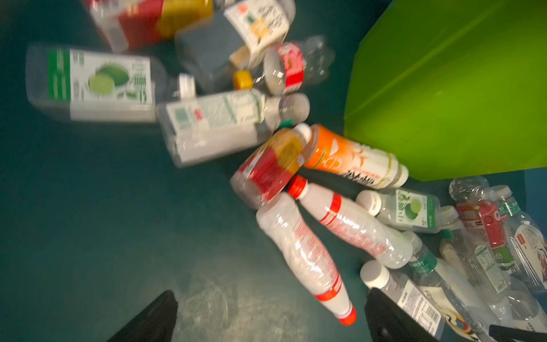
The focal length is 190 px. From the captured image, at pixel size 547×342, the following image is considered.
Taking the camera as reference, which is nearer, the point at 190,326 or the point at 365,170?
the point at 190,326

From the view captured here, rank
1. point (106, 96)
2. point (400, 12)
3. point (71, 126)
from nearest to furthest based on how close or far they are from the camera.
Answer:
point (106, 96) < point (71, 126) < point (400, 12)

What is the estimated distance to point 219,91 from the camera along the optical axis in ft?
0.880

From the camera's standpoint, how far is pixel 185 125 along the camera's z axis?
0.208 m

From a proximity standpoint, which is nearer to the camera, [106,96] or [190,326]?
[106,96]

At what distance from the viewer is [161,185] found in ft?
0.831

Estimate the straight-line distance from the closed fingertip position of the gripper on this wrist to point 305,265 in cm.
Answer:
16.0

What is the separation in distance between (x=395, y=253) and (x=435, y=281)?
0.380ft

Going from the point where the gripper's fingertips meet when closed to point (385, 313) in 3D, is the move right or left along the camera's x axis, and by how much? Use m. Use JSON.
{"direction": "right", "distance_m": 0.046}

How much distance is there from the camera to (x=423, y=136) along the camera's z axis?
10.64 inches

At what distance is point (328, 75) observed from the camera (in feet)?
1.179

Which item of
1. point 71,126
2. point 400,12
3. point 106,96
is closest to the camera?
point 106,96

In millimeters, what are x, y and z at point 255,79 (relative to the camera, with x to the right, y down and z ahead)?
(-20, -142, 275)

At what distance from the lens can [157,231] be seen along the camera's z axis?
9.67 inches

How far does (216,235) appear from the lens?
0.266 metres

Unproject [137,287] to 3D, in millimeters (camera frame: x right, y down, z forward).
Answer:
(-161, 114, 232)

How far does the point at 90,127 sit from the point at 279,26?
28.3cm

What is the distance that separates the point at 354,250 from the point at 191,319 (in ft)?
0.868

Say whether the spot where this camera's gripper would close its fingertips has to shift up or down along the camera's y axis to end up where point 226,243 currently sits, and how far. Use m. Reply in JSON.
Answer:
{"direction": "down", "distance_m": 0.024}

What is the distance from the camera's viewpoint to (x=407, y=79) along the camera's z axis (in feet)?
0.760

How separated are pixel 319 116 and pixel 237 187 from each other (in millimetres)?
203

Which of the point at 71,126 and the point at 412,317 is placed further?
the point at 412,317

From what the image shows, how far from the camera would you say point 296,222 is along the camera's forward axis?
0.242m

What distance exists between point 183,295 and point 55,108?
0.238 metres

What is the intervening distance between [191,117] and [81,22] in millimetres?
206

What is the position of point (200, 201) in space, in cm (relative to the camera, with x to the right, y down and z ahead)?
(-9.5, 2.0, 26.5)

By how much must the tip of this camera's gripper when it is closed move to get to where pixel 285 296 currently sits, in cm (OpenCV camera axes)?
(2.4, 10.1, 19.0)
